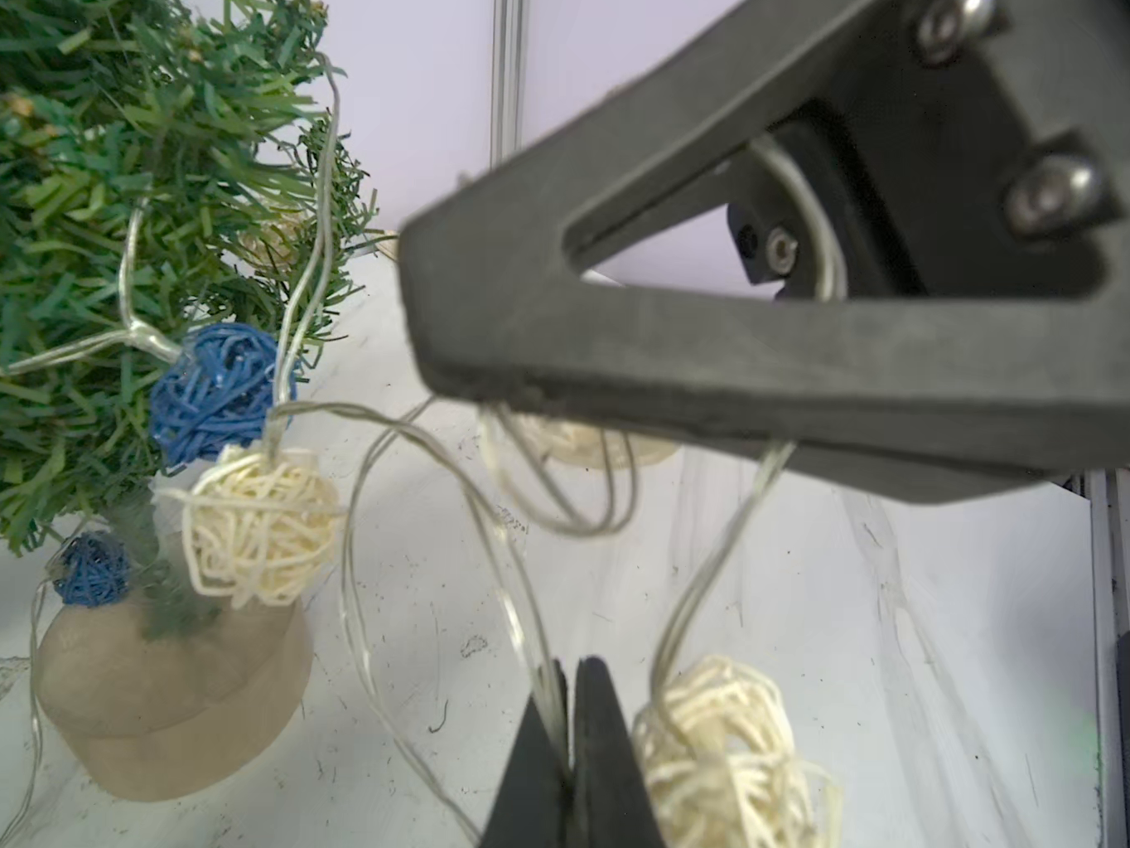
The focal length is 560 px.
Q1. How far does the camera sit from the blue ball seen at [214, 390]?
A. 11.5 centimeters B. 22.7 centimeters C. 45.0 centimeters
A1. A

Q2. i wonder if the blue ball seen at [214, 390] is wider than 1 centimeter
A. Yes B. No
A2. A

